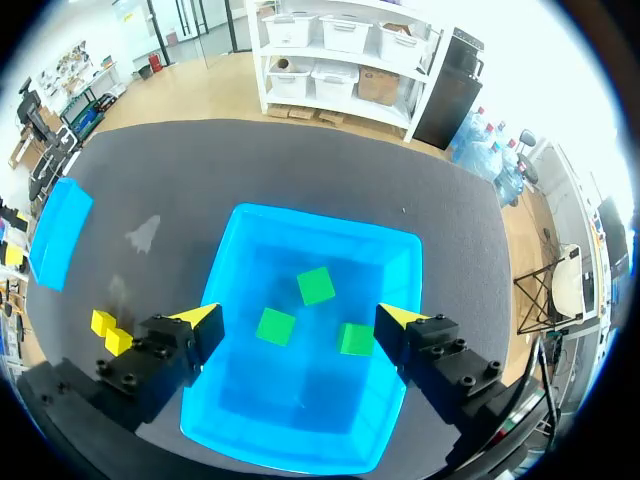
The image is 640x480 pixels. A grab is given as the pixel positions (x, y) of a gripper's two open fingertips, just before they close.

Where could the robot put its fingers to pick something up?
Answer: [[290, 296], [338, 281]]

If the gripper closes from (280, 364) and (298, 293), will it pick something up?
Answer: No

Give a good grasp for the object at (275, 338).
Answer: [[255, 317], [303, 334]]

